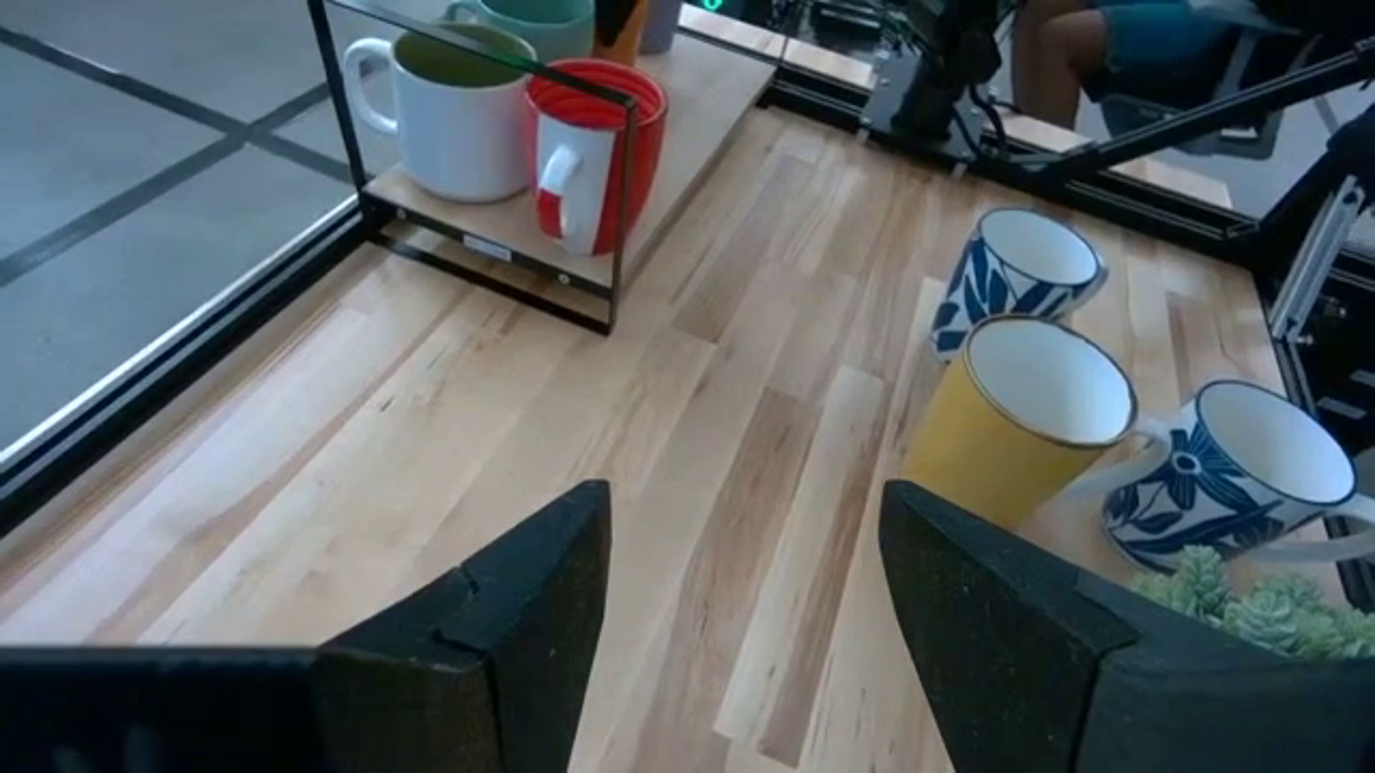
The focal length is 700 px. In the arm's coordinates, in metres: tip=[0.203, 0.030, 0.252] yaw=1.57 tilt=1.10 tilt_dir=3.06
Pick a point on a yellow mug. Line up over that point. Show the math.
Yellow mug: at (1062, 411)
Where the gripper would land: below the image
Gap right in the image ≈ 0.220 m
Gap up in the image ≈ 0.191 m
Image right, in the arm's axes = (cos(yaw), sin(yaw)) = (cos(1.57), sin(1.57)) = (0.001, 1.000)
Image up, in the arm's axes = (-sin(yaw), cos(yaw)) = (-1.000, 0.001)
Move = gap right · image right + gap up · image up = 0.220 · (0.001, 1.000) + 0.191 · (-1.000, 0.001) = (-0.191, 0.220) m
New position = tip + move = (0.203, 0.030) + (-0.191, 0.220) = (0.012, 0.250) m
Distance to move = √((-0.191)² + 0.220²) = 0.291 m
Lined up already (within 0.02 m)? 0.291 ≥ 0.02, so no
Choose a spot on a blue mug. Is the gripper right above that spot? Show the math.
Blue mug: at (1034, 271)
Where the gripper would land: below the image
Gap right in the image ≈ 0.250 m
Gap up in the image ≈ 0.322 m
Image right, in the arm's axes = (cos(yaw), sin(yaw)) = (cos(1.57), sin(1.57)) = (0.001, 1.000)
Image up, in the arm's axes = (-sin(yaw), cos(yaw)) = (-1.000, 0.001)
Move = gap right · image right + gap up · image up = 0.250 · (0.001, 1.000) + 0.322 · (-1.000, 0.001) = (-0.322, 0.250) m
New position = tip + move = (0.203, 0.030) + (-0.322, 0.250) = (-0.119, 0.280) m
Distance to move = √((-0.322)² + 0.250²) = 0.408 m
Lined up (within 0.02 m)? 0.408 ≥ 0.02, so no
